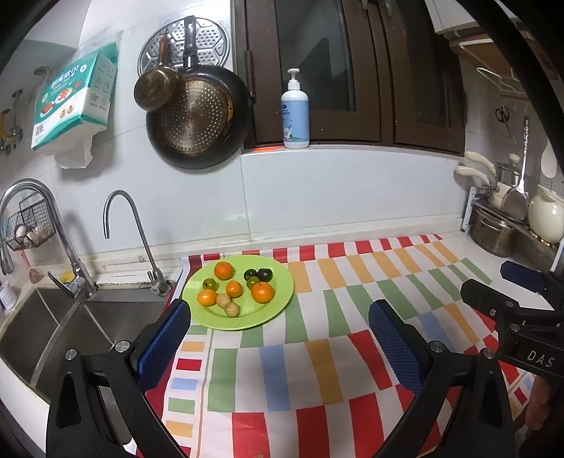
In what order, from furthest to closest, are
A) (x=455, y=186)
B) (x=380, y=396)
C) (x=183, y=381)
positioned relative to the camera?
(x=455, y=186)
(x=183, y=381)
(x=380, y=396)

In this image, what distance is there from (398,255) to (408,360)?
49.0 centimetres

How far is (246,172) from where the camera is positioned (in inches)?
17.43

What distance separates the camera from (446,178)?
1.613 feet

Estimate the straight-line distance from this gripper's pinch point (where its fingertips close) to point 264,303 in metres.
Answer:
0.260

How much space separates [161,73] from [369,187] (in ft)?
1.674

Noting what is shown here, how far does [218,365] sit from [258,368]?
5.9 centimetres

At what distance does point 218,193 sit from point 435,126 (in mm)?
672

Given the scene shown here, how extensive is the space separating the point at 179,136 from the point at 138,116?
14.0cm

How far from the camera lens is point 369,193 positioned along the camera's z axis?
49.5 centimetres

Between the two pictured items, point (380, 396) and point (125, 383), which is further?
point (380, 396)

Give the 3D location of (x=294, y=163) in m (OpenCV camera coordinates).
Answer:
(0.033, -0.162, 0.445)

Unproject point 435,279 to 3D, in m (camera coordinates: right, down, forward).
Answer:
(0.347, 0.090, 0.384)

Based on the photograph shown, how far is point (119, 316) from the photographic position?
0.373 metres

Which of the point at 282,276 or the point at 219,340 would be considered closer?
the point at 219,340

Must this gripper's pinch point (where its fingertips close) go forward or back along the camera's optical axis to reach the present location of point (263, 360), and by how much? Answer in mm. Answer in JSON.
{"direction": "forward", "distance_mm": 146}

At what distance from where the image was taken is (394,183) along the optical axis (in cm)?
48.8

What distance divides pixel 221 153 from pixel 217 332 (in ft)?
1.085

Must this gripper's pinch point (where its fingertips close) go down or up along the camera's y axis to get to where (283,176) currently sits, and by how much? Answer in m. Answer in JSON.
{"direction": "up", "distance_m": 0.171}

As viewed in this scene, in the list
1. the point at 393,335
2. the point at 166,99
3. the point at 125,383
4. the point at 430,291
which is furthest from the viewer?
the point at 430,291

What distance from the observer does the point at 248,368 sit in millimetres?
265

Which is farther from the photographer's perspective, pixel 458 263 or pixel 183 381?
pixel 458 263

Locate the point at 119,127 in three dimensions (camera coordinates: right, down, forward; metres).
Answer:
(-0.366, -0.255, 0.345)

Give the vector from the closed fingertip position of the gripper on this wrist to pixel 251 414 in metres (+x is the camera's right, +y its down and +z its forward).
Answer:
(-0.033, 0.180, 0.069)

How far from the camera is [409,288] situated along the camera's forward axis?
1.244ft

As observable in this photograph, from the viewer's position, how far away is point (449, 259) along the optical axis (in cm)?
43.8

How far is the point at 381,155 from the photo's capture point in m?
0.451
